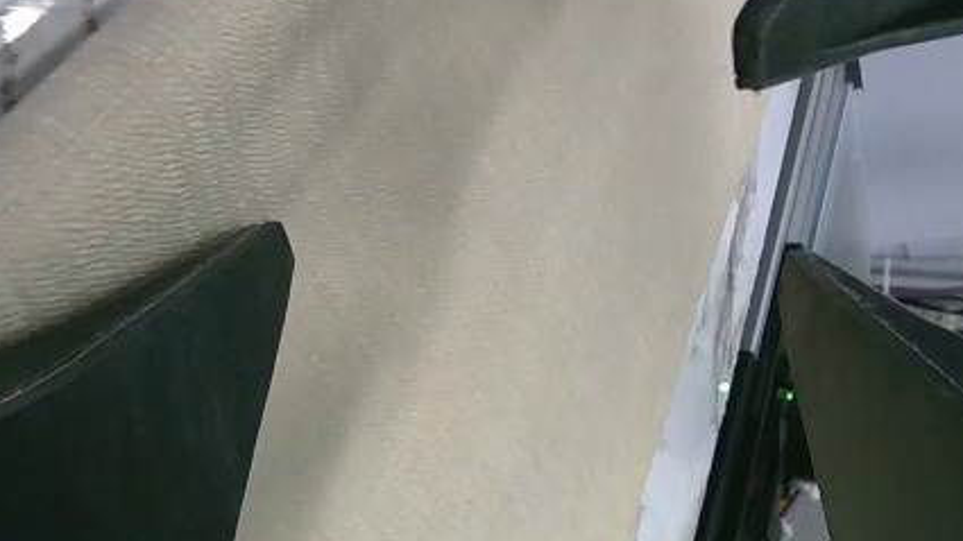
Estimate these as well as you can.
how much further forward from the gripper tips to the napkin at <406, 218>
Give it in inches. About 1.3 inches, forward only.
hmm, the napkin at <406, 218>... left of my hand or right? The napkin at <406, 218>? left.
